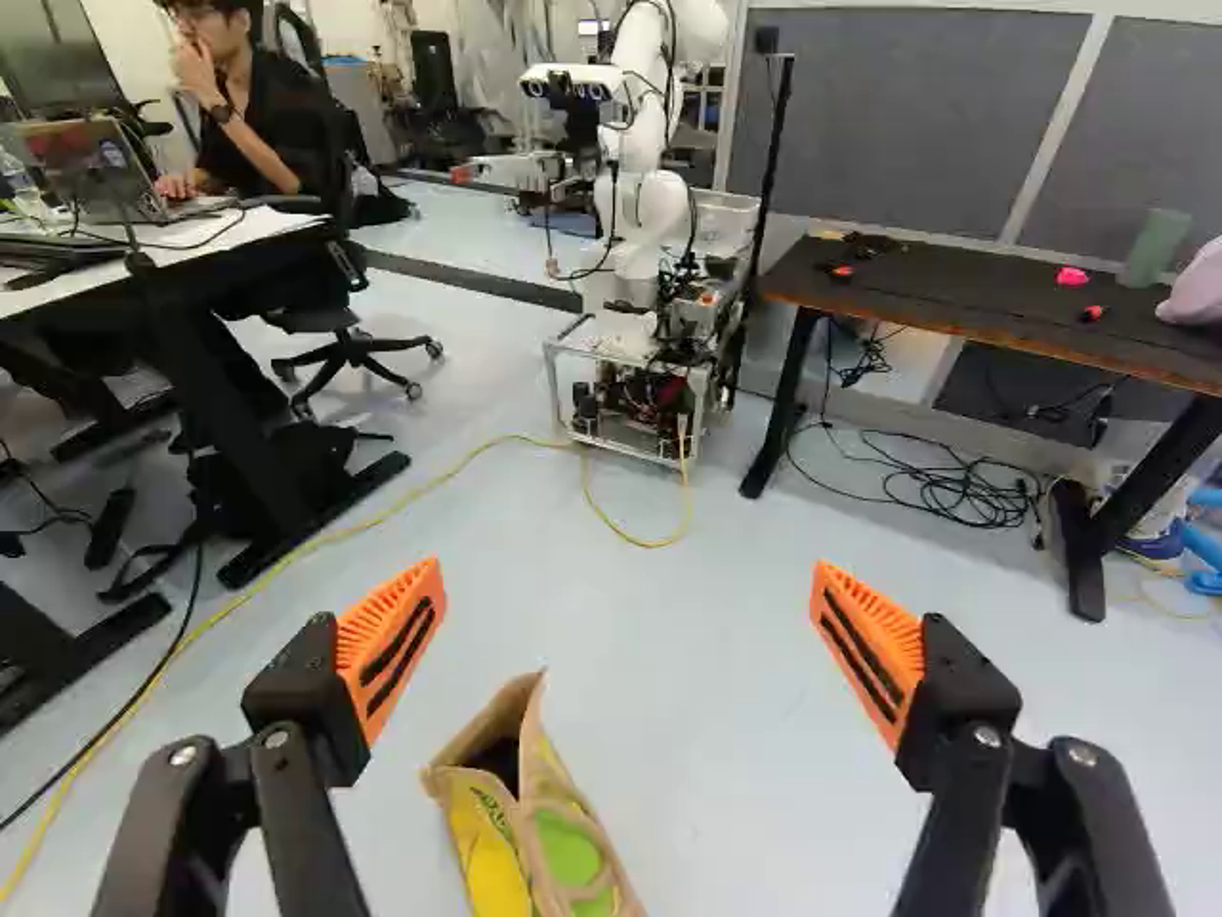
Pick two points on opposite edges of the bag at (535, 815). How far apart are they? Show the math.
True size: about 22.0 cm
Edge pixels: (455, 850), (583, 795)
Size in pixels = sqrt((583 - 455)^2 + (850 - 795)^2) = 139 px
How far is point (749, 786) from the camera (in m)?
0.85
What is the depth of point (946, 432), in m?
1.53
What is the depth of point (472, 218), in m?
4.29
